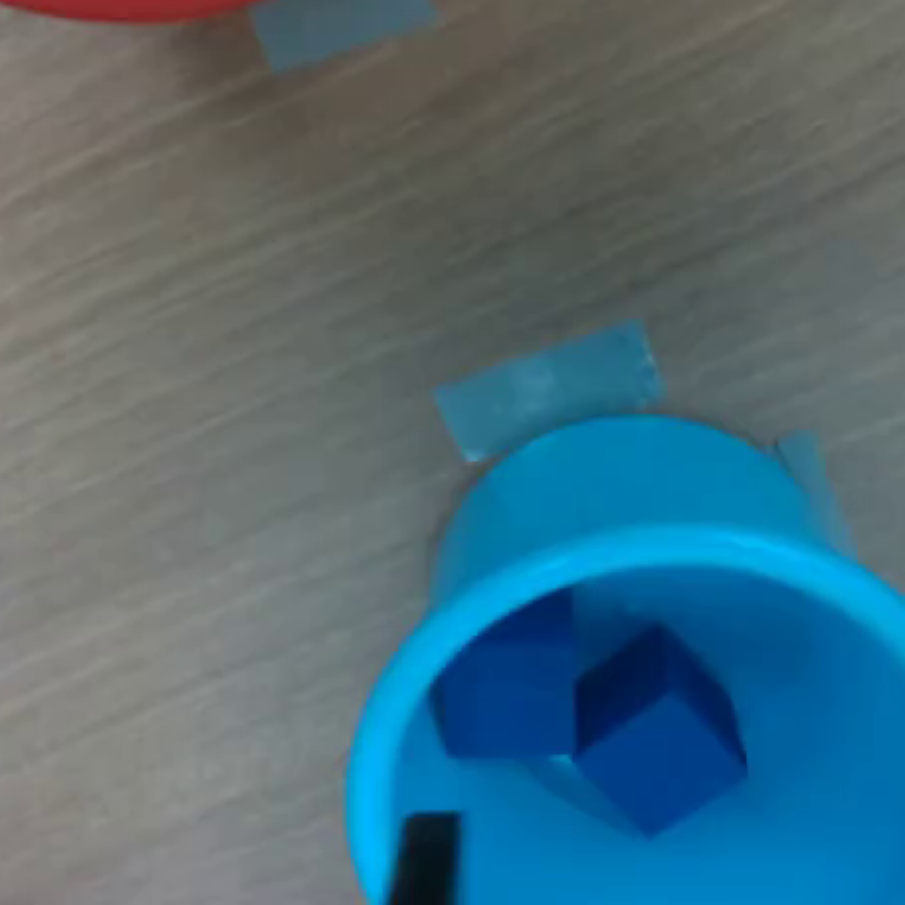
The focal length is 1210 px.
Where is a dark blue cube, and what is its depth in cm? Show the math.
Location: (656, 727)
Edges: (603, 663), (705, 803)
Size in pixels = sqrt((705 - 603)^2 + (803 - 663)^2) = 173 px
True size: about 3.5 cm
Distance from the camera = focal length * true size / size in pixels = 1210 * 3.5 / 173 = 24.5 cm
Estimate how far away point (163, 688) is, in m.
0.267
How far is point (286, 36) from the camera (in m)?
0.219
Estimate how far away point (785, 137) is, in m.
0.226
